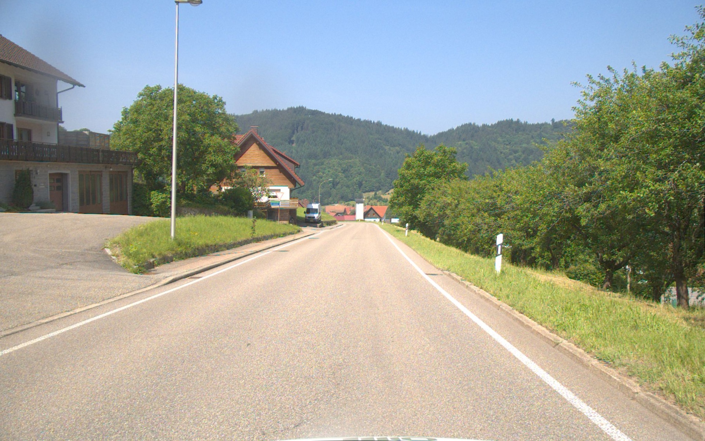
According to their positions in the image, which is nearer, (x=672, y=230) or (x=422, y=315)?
(x=422, y=315)

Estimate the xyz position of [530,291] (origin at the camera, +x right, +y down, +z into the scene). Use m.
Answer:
(3.12, 1.29, 10.72)

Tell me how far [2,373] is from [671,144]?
35.5ft

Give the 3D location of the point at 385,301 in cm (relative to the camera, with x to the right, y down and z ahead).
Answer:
(50, 149, 1092)

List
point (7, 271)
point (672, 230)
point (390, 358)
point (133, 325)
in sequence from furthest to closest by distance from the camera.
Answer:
point (672, 230)
point (7, 271)
point (133, 325)
point (390, 358)

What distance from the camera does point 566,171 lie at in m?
21.1

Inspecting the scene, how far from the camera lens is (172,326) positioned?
333 inches

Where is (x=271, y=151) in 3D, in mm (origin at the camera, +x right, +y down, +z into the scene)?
(-10973, -7898, 75402)

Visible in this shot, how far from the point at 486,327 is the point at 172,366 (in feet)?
14.6

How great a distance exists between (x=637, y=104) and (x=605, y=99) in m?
0.75

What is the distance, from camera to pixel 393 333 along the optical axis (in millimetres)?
7950

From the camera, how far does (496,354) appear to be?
22.5ft

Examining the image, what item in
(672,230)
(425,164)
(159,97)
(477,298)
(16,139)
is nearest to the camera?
(477,298)

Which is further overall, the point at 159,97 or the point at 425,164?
the point at 425,164

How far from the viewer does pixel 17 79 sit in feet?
128

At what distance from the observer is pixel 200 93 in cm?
5628

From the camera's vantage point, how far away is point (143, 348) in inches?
272

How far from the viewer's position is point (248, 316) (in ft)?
30.4

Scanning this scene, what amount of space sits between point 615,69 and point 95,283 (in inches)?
522

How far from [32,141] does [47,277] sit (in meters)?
32.7

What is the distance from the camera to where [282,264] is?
1942cm

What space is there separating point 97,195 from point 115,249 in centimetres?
3202

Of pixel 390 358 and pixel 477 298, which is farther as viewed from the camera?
pixel 477 298
